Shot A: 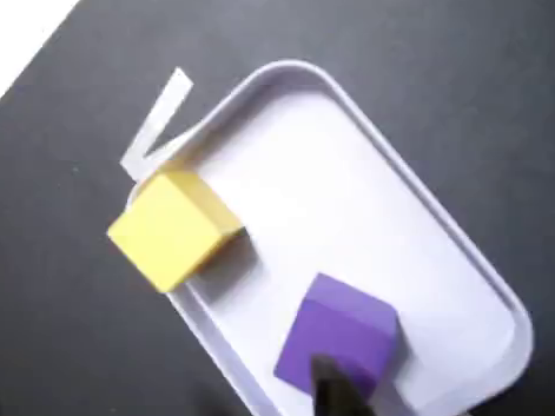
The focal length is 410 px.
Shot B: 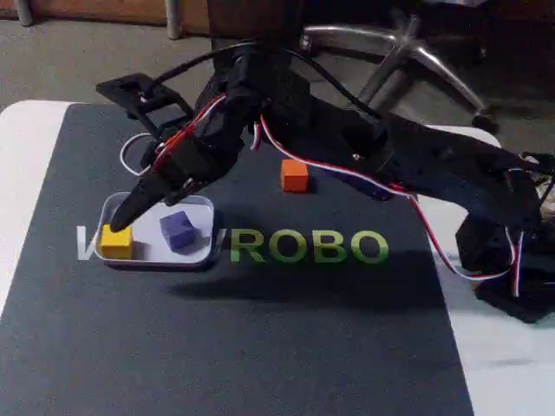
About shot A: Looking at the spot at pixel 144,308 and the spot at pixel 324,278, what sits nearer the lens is the spot at pixel 324,278.
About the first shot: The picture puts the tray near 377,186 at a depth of 13.6 cm.
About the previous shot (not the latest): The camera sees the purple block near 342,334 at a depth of 11.7 cm.
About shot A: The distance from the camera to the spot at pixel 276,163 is 14.2 cm.
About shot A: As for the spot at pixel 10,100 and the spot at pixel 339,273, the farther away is the spot at pixel 10,100.
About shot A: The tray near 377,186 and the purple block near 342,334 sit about 4.9 cm from each other.
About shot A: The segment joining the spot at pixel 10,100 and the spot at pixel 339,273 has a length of 15.0 cm.
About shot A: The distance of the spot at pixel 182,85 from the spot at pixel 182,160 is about 2.7 cm.
